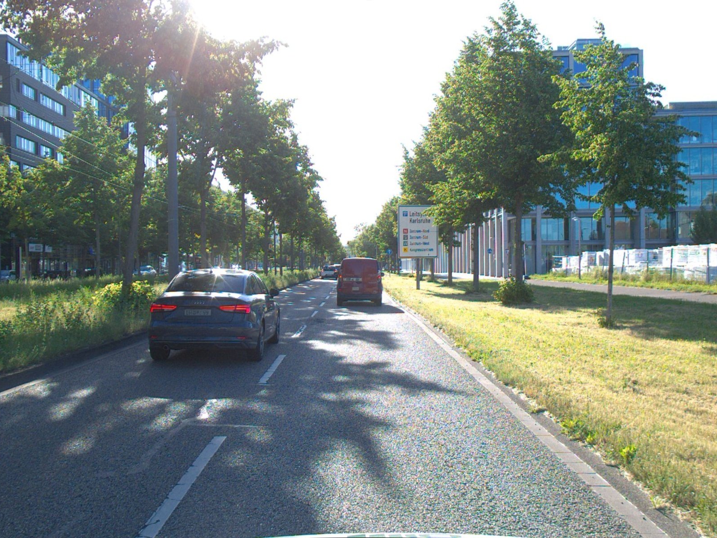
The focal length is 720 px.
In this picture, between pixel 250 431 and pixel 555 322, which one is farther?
pixel 555 322

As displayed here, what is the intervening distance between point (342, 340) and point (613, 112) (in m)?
9.02

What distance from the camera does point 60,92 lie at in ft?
60.8

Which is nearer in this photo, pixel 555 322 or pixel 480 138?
pixel 555 322

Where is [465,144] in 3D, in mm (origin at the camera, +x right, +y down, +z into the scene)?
(4219, -4702, 28489)

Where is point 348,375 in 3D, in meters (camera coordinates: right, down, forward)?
(-0.13, 1.38, 9.87)

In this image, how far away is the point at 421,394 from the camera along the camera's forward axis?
8518 mm

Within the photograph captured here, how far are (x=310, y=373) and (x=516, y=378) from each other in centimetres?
287

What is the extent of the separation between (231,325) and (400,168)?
127 feet

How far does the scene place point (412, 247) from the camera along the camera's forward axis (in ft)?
141

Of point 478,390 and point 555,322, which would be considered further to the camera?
point 555,322

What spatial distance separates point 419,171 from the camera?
47592 millimetres

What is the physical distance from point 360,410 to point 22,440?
126 inches

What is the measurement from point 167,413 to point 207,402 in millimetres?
613

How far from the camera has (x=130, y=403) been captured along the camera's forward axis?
7850 millimetres

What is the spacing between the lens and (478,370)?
10367mm

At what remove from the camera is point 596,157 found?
60.9ft

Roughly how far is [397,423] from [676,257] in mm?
38368

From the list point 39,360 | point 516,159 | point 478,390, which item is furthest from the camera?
point 516,159

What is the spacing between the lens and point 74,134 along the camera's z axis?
47329mm

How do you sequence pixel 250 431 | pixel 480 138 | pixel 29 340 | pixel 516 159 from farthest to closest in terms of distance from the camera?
pixel 480 138, pixel 516 159, pixel 29 340, pixel 250 431

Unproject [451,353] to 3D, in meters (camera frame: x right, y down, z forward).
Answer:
(1.57, 1.38, 12.29)

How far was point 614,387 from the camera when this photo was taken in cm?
835
